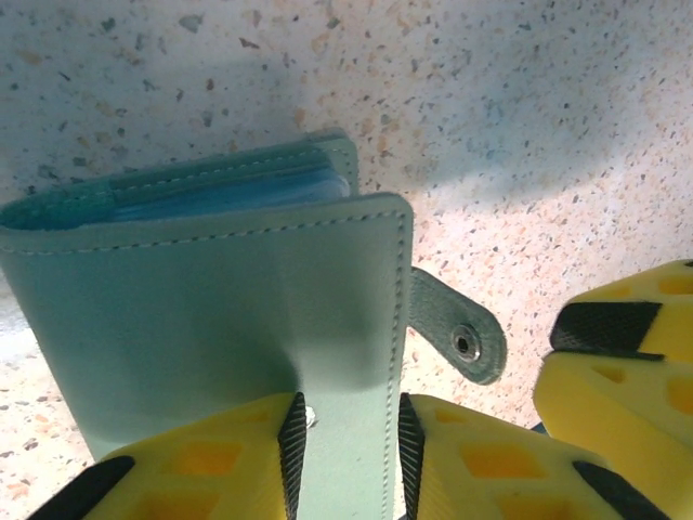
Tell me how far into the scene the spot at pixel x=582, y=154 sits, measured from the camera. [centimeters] 16.7cm
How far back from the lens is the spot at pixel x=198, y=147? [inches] 3.7in
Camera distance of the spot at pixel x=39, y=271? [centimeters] 7.2cm
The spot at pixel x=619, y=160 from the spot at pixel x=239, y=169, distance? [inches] 6.7in
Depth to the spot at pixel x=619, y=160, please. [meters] 0.183m
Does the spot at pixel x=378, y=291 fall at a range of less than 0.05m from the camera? No
